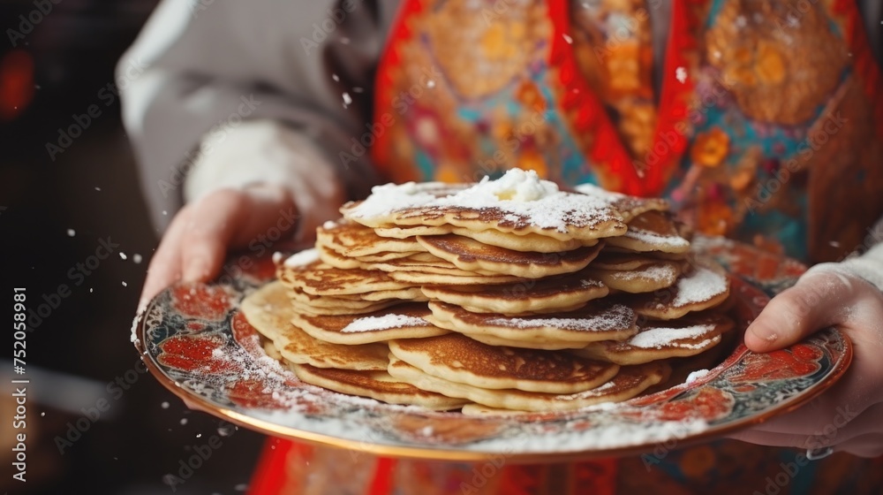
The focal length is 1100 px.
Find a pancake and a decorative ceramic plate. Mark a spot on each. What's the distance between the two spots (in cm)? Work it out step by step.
Pancake: at (492, 209), depth ≈ 46.3 cm
Decorative ceramic plate: at (637, 424), depth ≈ 39.0 cm
Gap across the image ≈ 9.3 cm
Depth gap = 46.3 − 39.0 = 7.3 cm
Total distance = √(gap across the image² + depth gap²) = √(9.3² + 7.3²) = 11.8 cm
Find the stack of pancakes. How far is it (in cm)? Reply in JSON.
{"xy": [493, 297], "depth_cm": 44.1}
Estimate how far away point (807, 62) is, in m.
0.62
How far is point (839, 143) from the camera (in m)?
0.63
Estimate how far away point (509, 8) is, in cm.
65.0
